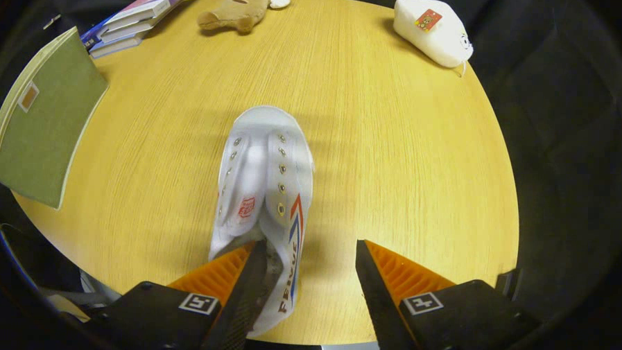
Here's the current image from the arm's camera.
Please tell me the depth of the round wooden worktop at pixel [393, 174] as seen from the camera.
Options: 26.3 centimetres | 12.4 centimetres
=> 26.3 centimetres
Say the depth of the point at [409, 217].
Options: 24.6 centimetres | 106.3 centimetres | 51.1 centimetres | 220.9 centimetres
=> 24.6 centimetres
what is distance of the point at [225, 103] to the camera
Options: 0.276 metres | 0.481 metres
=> 0.276 metres
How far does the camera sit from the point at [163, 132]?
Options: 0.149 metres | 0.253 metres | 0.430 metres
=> 0.253 metres
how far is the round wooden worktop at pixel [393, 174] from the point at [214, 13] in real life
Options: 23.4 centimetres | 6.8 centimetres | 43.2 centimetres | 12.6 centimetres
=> 43.2 centimetres
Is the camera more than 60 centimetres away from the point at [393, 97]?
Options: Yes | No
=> No
